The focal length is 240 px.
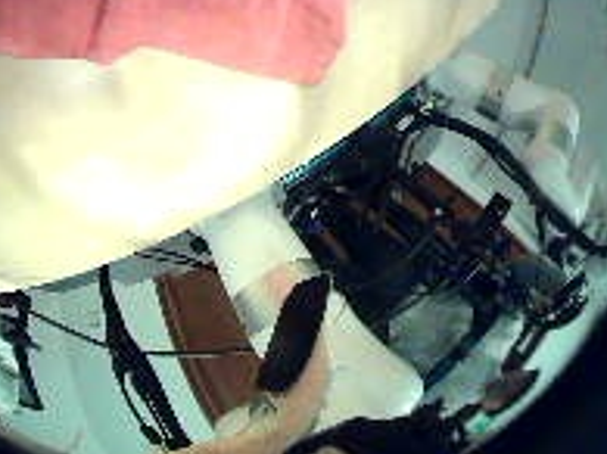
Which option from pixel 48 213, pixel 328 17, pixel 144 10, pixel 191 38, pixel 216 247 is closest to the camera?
pixel 144 10

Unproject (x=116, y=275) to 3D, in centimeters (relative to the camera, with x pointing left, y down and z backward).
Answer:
(46.8, 19.2, -56.8)

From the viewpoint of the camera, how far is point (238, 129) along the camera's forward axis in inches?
6.41

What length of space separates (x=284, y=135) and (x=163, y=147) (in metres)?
0.11

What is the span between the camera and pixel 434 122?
14.66 inches

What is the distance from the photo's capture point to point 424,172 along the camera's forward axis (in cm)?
163.0

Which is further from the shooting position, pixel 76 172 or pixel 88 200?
pixel 88 200

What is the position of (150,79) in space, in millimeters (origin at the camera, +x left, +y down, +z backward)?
(84, -73, -93)

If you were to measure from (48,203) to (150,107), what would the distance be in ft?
0.40

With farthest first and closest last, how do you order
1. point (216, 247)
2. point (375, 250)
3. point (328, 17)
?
point (375, 250)
point (216, 247)
point (328, 17)

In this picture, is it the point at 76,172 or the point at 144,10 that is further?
the point at 76,172

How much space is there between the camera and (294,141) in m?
0.22

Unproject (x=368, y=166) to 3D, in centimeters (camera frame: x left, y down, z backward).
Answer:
(-10.7, -9.0, -38.9)

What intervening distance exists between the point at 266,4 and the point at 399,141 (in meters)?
0.49

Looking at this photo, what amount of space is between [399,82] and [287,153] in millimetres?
176

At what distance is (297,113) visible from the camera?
0.613 feet

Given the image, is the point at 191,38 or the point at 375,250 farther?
the point at 375,250

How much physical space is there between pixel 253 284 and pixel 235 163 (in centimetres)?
11.5

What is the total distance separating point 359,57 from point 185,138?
0.17 metres

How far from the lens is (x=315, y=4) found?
0.10 m

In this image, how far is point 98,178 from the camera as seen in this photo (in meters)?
0.13

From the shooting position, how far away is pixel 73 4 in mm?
33

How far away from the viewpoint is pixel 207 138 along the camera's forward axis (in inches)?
6.04
